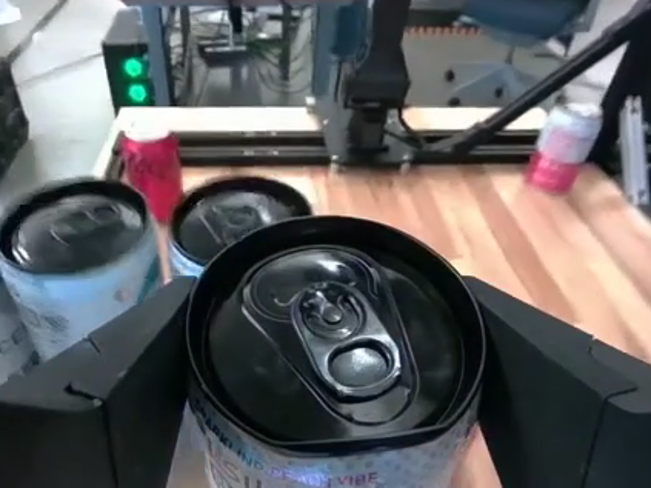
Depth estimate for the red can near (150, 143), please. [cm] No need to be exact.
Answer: The red can near (150, 143) sits about 58 centimetres away.
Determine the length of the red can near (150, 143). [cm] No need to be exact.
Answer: Around 13 centimetres, longest side.
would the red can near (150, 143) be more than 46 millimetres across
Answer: yes
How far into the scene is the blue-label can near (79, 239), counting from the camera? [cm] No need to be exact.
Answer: 18 centimetres or so.
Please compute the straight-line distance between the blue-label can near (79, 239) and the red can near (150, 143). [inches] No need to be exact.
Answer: Close to 16 inches.
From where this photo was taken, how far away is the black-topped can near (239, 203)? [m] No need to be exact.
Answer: Looks like 0.19 metres.
